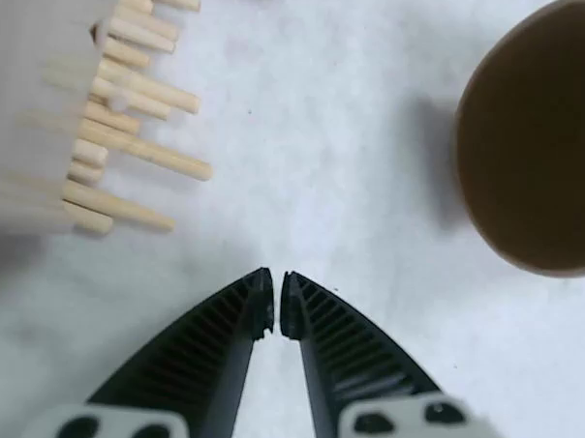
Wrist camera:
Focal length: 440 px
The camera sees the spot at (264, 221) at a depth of 15.1 cm.
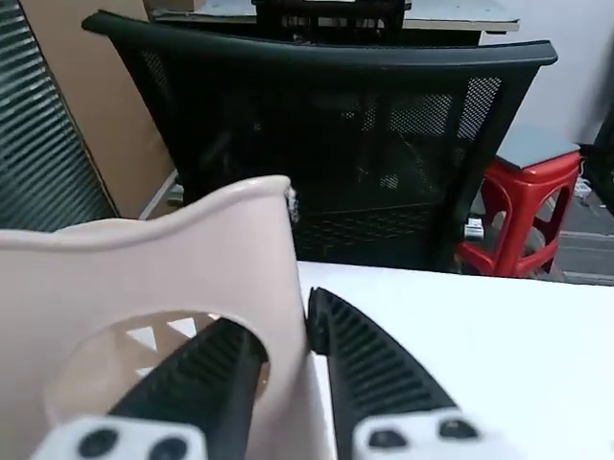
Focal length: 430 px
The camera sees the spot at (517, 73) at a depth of 42.1 cm.
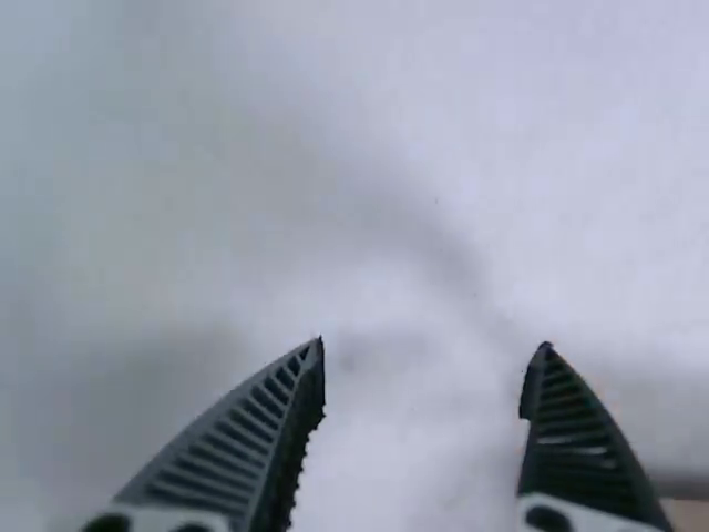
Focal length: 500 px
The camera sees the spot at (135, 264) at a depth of 16.5 cm.
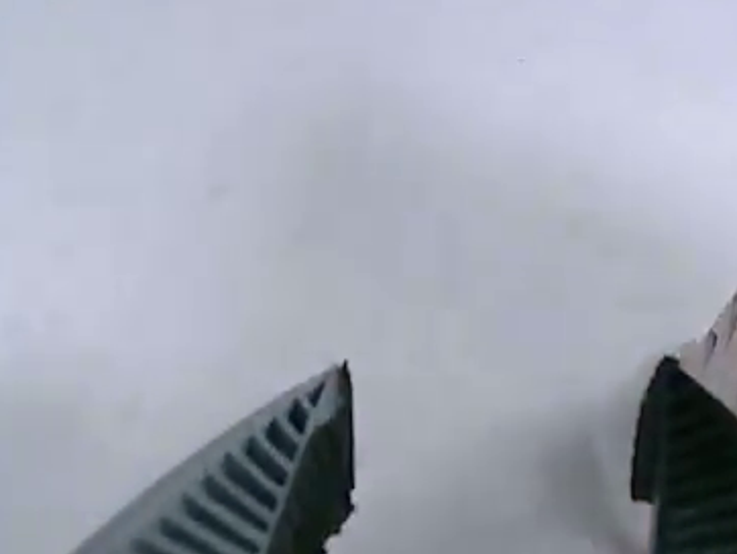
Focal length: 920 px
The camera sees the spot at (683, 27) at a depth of 30.9 cm.
